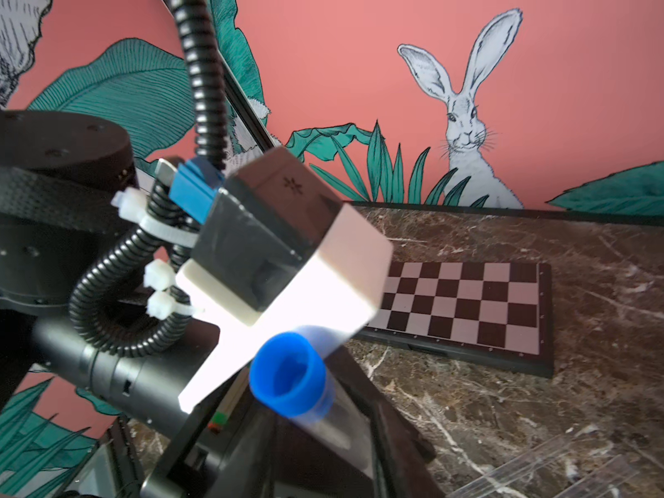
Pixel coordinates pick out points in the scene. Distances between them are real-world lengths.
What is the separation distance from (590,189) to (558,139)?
95mm

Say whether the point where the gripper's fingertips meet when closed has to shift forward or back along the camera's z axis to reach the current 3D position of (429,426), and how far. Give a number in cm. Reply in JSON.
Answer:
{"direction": "forward", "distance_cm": 26.9}

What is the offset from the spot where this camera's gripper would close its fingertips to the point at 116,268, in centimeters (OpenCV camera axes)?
(-7.5, -4.6, 0.4)

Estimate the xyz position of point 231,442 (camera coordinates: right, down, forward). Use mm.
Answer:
(-36, 65, 97)

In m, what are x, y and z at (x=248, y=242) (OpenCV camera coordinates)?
(-0.021, -0.001, 0.067)

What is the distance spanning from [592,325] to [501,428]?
6.57 inches

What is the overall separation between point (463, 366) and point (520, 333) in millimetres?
82

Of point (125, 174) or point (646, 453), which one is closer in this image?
point (125, 174)

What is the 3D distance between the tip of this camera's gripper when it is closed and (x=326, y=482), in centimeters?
2.6

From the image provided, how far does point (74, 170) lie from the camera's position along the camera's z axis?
8.9 centimetres

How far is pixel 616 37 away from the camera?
0.33 m

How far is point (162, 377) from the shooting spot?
0.389 feet

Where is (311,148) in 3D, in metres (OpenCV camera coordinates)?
(-0.057, -0.247, 0.744)

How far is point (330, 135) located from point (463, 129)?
29.6 centimetres

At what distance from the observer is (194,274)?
0.08 meters

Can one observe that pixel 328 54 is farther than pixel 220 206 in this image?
Yes

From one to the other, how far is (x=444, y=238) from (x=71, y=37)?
782 mm

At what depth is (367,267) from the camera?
7.2cm

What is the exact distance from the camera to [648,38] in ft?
1.06

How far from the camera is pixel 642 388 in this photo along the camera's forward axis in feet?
1.00

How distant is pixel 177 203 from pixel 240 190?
0.102 ft

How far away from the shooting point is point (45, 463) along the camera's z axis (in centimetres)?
55.2

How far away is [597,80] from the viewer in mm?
366

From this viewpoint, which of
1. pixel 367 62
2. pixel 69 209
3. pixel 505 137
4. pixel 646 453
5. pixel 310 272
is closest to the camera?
pixel 310 272

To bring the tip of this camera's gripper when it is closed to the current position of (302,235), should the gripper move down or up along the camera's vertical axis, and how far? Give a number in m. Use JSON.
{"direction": "up", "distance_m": 0.056}

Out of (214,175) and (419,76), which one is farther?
(419,76)

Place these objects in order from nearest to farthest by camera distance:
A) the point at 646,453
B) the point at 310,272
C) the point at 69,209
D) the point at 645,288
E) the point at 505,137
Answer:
the point at 310,272
the point at 69,209
the point at 646,453
the point at 645,288
the point at 505,137
